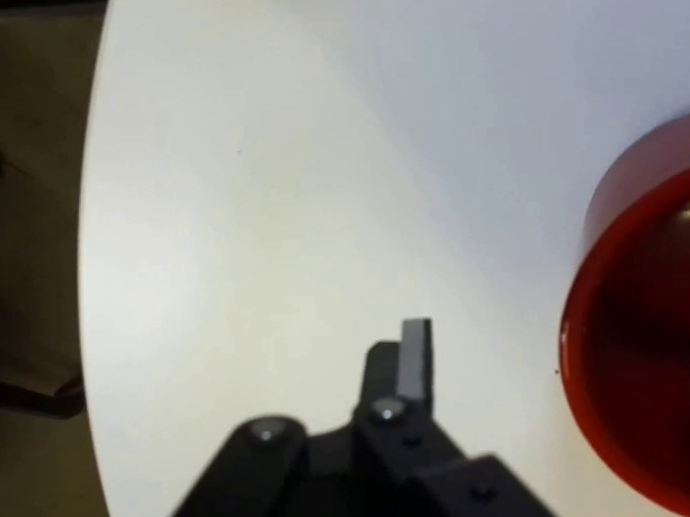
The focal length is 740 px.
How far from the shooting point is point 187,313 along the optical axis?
0.29 metres

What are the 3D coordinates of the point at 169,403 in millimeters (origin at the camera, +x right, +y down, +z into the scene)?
(-69, 58, 306)

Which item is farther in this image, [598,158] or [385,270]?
[385,270]

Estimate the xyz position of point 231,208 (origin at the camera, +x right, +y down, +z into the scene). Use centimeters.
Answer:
(-3.9, -1.7, 26.5)

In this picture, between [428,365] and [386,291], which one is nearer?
[428,365]

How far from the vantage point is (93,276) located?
29.1 centimetres

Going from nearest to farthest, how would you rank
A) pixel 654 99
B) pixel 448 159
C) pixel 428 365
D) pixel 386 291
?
1. pixel 428 365
2. pixel 654 99
3. pixel 448 159
4. pixel 386 291

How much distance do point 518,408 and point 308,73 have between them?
5.41 inches

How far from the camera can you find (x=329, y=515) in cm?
11.5

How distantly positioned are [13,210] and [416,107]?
3.717 ft

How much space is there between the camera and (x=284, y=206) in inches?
10.22

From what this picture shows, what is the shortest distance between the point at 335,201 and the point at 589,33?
3.80 inches

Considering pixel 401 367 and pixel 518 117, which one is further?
pixel 518 117

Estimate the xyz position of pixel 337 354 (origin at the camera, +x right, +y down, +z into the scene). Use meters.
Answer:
(-0.002, 0.036, 0.276)

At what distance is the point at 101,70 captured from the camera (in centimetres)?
25.8

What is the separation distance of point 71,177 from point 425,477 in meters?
1.18

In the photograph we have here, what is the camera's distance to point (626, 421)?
0.564 ft

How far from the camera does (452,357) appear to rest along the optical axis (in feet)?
0.87

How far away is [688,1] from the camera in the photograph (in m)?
0.20

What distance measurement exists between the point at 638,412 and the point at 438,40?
0.404 ft

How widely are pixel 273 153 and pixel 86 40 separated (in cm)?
95.4

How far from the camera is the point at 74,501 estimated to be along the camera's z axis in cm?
145.8

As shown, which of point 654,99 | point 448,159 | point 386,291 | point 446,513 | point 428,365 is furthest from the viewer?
point 386,291
